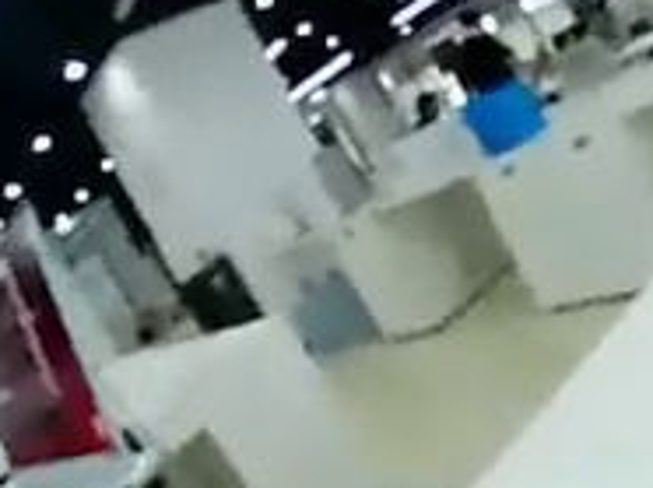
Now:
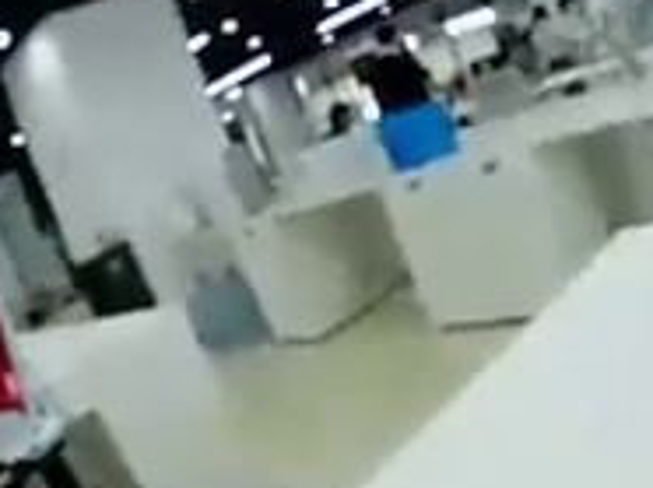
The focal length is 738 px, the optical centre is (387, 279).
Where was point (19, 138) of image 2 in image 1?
[108, 164]
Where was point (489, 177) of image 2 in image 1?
[581, 152]
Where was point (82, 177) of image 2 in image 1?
[174, 196]
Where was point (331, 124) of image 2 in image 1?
[419, 115]
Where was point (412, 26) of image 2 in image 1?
[488, 6]
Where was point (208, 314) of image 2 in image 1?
[315, 320]
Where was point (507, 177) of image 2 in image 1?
[599, 150]
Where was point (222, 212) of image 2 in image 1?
[319, 216]
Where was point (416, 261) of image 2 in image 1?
[516, 245]
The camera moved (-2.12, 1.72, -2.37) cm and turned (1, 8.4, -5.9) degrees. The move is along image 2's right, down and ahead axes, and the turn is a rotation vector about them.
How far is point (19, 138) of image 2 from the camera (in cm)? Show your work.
Match in image 1: (108, 164)
Lens distortion: too large to triangulate
Depth by eye ≈ 480.0 cm
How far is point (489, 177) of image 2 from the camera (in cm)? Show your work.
Match in image 1: (581, 152)
Lens distortion: too large to triangulate
Depth by eye ≈ 279.9 cm
